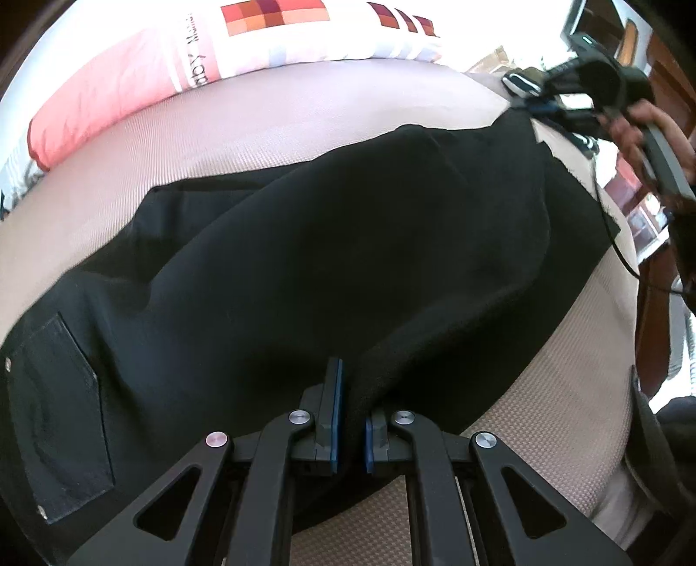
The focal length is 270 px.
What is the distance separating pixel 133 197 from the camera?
0.555 feet

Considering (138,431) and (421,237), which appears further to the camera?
(421,237)

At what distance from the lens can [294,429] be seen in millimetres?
69

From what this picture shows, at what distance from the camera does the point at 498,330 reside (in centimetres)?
13.8

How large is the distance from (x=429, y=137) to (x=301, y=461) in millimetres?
248

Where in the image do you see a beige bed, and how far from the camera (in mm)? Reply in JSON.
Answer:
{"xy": [304, 113], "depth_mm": 243}

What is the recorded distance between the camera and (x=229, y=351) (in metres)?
0.114

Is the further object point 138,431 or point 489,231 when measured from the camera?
point 489,231

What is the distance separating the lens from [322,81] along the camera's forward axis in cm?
30.0

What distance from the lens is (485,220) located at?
16.8cm

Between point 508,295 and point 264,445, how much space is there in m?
0.146

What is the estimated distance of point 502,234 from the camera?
16.0 cm

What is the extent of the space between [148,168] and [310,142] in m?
0.165

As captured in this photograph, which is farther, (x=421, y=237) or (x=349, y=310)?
(x=421, y=237)

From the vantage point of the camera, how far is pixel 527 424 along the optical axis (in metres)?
0.121

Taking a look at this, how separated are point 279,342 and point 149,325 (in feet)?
0.246

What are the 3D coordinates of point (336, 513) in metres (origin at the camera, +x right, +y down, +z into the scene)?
(-0.006, 0.101, 0.093)

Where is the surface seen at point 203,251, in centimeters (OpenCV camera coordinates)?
(-7.6, -2.2, 12.4)
